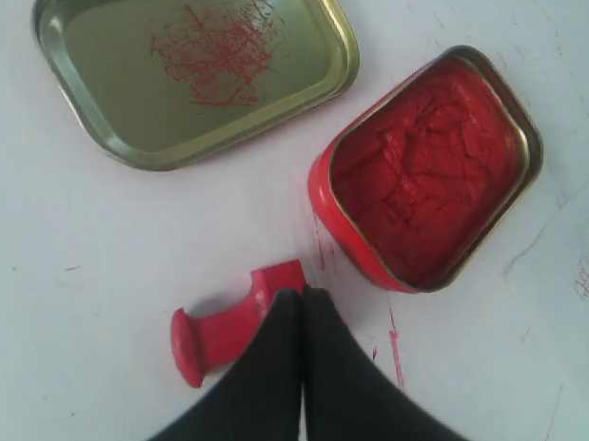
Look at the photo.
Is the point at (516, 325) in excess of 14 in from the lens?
No
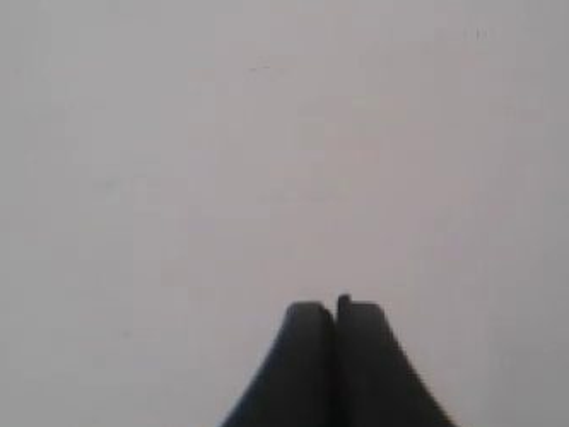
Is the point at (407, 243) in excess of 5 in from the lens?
Yes
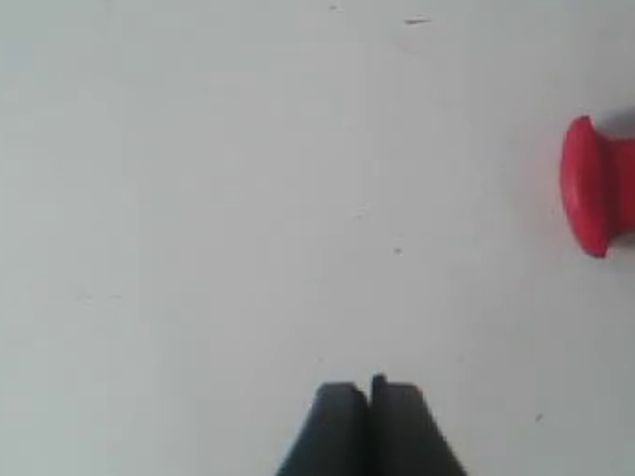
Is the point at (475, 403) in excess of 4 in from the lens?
Yes
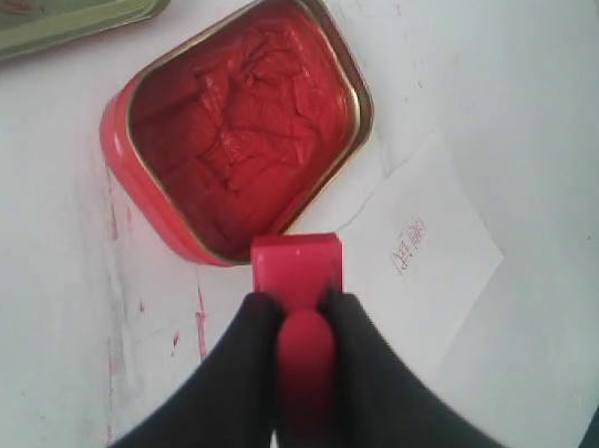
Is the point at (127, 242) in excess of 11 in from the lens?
No
